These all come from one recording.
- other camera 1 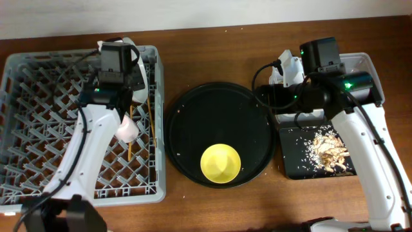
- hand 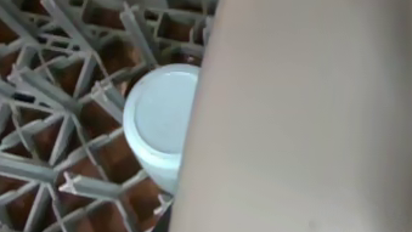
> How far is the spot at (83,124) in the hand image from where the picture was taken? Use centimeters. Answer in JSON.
{"value_cm": 31.6}
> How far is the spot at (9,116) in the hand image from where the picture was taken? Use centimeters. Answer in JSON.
{"value_cm": 32.2}
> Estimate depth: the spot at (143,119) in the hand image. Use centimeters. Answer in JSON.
{"value_cm": 20.8}
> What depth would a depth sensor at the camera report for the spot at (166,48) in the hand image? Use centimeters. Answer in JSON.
{"value_cm": 32.8}
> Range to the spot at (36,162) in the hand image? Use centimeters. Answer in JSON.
{"value_cm": 30.5}
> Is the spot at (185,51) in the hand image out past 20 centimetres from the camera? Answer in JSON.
{"value": true}
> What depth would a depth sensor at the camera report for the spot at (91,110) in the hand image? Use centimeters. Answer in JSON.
{"value_cm": 31.9}
